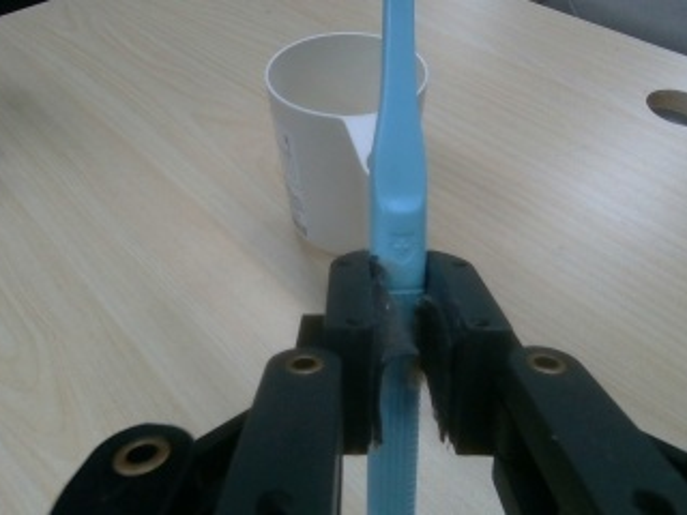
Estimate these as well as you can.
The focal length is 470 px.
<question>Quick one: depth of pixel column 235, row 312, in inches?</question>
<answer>That's 9.8 inches.</answer>
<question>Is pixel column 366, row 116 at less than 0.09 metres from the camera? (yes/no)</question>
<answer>No.</answer>
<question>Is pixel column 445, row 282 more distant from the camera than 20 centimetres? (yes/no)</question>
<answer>No.</answer>
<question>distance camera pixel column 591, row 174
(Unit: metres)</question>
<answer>Estimated at 0.307 metres.</answer>
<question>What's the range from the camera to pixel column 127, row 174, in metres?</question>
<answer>0.314 metres.</answer>
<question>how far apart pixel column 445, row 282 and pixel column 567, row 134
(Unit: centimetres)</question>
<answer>approx 29.8 centimetres</answer>
